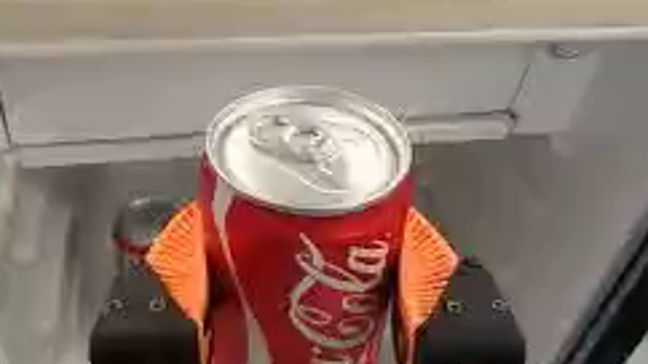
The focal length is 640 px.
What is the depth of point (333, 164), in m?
0.147
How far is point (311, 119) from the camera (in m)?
0.158
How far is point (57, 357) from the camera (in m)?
0.520
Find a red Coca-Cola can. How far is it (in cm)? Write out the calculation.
Position in the image: (306, 164)
Edge pixels: (212, 267), (394, 267)
Size in pixels = 394 - 212 = 182 px
Real size ~ 4.4 cm
Depth = focal length * real size / size in pixels = 640 * 4.4 / 182 = 15.5 cm
